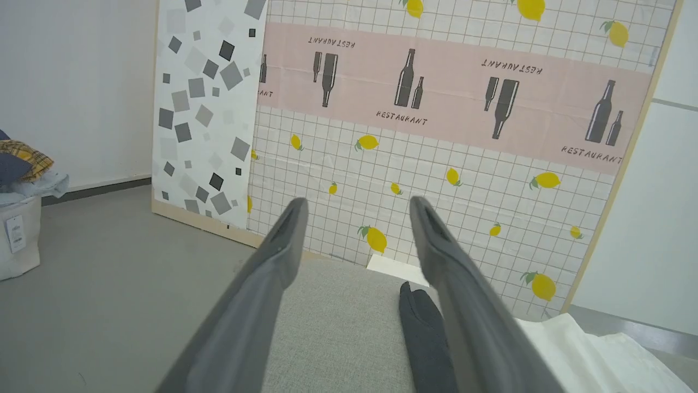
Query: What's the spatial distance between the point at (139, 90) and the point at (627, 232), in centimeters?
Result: 242.0
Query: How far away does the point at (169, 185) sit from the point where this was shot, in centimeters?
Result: 130.2
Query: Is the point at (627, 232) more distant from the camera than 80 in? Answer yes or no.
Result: No
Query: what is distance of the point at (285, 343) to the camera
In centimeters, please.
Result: 33.6
